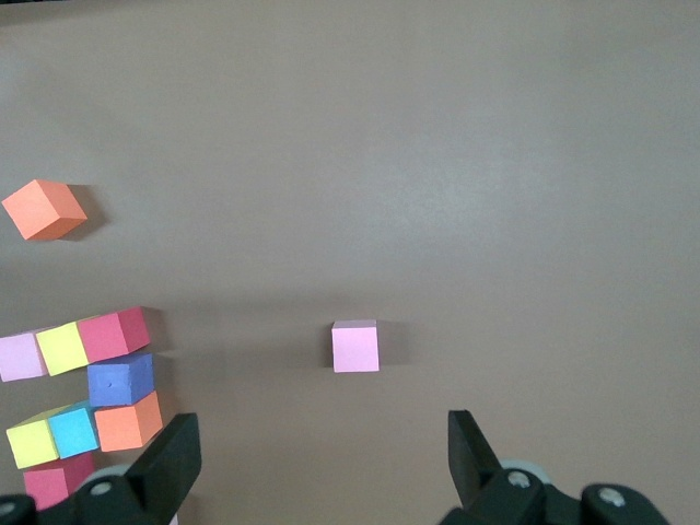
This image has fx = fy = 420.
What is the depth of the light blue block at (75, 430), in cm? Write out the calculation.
Physical size ≈ 6.5 cm
Opposite edges: (69, 408), (82, 451)
Size in pixels = √((82 − 69)² + (451 − 408)²) = 45 px
Depth = focal length × physical size ÷ size in pixels = 420 × 6.5 ÷ 45 = 60.7 cm
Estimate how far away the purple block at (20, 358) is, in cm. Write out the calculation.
Physical size ≈ 6.2 cm
Opposite edges: (16, 334), (24, 377)
Size in pixels = √((24 − 16)² + (377 − 334)²) = 44 px
Depth = focal length × physical size ÷ size in pixels = 420 × 6.2 ÷ 44 = 59.2 cm
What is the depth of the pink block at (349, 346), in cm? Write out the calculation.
Physical size ≈ 5.9 cm
Opposite edges: (332, 347), (377, 345)
Size in pixels = √((377 − 332)² + (347 − 345)²) = 45 px
Depth = focal length × physical size ÷ size in pixels = 420 × 5.9 ÷ 45 = 55.1 cm
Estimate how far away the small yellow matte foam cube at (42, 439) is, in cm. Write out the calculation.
Physical size ≈ 6.6 cm
Opposite edges: (35, 416), (49, 460)
Size in pixels = √((49 − 35)² + (460 − 416)²) = 46 px
Depth = focal length × physical size ÷ size in pixels = 420 × 6.6 ÷ 46 = 60.3 cm
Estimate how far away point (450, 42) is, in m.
0.59
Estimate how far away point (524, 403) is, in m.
0.61
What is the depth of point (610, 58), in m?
0.58
